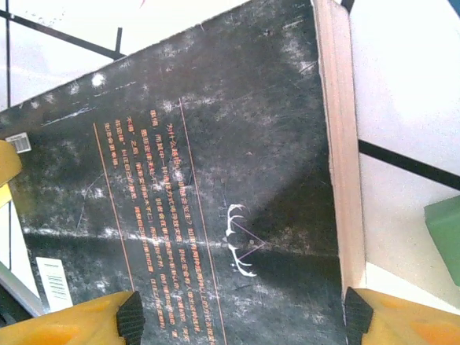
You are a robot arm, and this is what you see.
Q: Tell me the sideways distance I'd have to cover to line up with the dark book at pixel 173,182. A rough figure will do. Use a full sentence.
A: The off-center distance of the dark book at pixel 173,182 from the gripper centerline is 3 centimetres left.
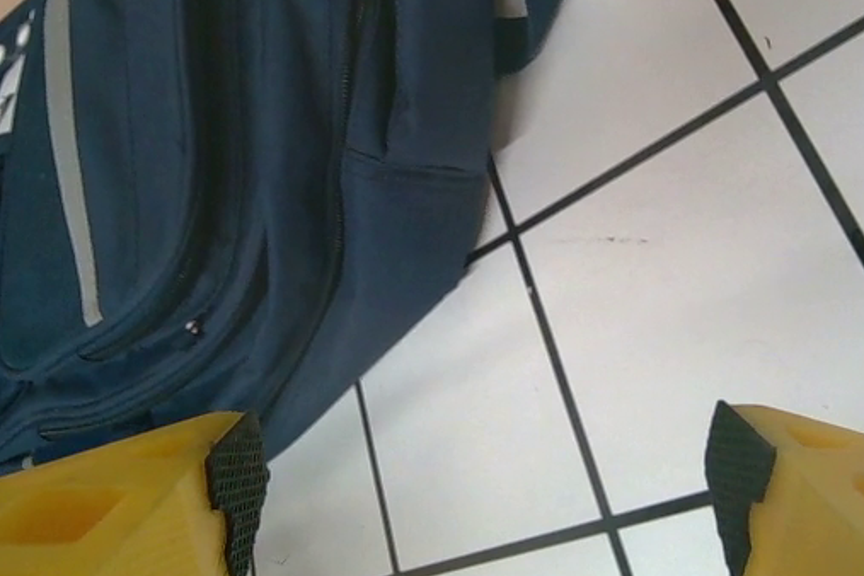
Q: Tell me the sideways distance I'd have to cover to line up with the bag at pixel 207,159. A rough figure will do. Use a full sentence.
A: The off-center distance of the bag at pixel 207,159 from the gripper centerline is 10 centimetres left.
